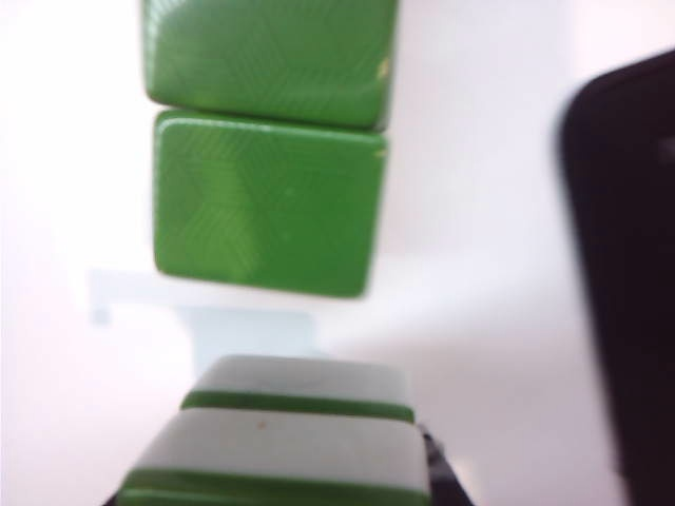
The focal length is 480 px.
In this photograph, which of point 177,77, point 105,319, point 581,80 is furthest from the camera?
point 105,319

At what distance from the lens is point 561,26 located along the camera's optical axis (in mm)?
117

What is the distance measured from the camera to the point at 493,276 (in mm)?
136

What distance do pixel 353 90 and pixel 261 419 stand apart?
0.059 m

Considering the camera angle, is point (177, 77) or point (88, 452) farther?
point (88, 452)

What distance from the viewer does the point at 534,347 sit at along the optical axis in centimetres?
14.0

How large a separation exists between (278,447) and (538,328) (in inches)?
3.60

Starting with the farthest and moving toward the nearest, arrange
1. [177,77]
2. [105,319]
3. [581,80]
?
[105,319]
[581,80]
[177,77]

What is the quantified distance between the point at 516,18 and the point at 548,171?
39 millimetres

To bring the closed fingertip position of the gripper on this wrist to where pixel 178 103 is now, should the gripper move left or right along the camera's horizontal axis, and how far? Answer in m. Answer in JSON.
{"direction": "left", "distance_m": 0.021}

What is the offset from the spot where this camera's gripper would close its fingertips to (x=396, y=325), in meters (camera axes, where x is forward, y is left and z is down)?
(0.047, -0.024, -0.017)

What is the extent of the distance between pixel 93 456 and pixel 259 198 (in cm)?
12.9

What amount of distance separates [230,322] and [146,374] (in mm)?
34

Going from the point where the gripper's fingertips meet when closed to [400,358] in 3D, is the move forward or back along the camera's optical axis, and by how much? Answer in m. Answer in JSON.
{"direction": "forward", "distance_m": 0.050}

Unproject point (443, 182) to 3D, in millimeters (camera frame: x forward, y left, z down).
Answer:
(130, -26, -19)

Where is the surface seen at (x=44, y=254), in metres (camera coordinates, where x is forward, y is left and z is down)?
(0.146, 0.092, 0.000)

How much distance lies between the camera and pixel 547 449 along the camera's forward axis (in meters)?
0.148

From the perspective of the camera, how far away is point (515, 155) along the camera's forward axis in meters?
0.126

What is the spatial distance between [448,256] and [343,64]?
7.0 centimetres

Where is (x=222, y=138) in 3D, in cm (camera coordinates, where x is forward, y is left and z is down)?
(8.7, 2.3, -2.1)

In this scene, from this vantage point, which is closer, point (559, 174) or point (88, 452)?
point (559, 174)

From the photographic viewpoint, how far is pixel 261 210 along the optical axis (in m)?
0.090

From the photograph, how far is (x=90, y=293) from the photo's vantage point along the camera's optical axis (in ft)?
0.486

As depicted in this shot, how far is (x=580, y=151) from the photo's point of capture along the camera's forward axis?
0.121m

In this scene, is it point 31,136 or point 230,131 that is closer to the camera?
point 230,131

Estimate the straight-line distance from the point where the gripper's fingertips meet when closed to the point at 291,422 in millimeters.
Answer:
16

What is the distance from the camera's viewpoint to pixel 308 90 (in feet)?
0.273
